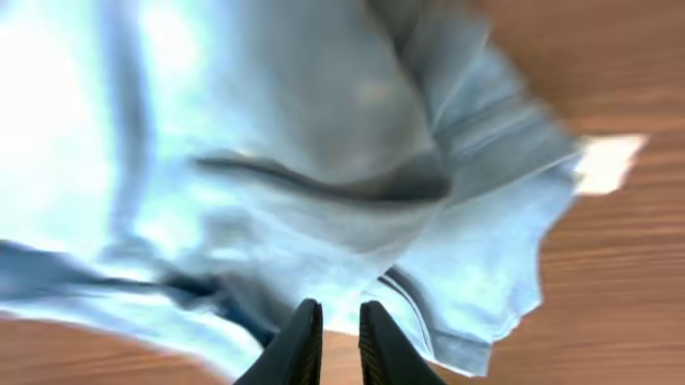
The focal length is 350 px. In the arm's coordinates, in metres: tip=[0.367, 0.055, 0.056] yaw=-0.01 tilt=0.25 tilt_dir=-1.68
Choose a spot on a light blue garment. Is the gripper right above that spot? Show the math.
Light blue garment: at (298, 149)
Spot straight below the gripper: (343, 208)
Error right in the picture ≈ -0.017 m
Error up in the picture ≈ 0.021 m
Picture right, in the arm's axes = (cos(yaw), sin(yaw)) = (cos(-0.01), sin(-0.01)) = (1.000, -0.010)
Picture up, in the arm's axes = (-sin(yaw), cos(yaw)) = (0.010, 1.000)
Move = error right × picture right + error up × picture up = -0.017 × (1.000, -0.010) + 0.021 × (0.010, 1.000) = (-0.017, 0.021) m
New position = tip + move = (0.367, 0.055) + (-0.017, 0.021) = (0.350, 0.076) m
Distance to move = √((-0.017)² + 0.021²) = 0.027 m
Lined up (within 0.02 m)? 0.027 ≥ 0.02, so no
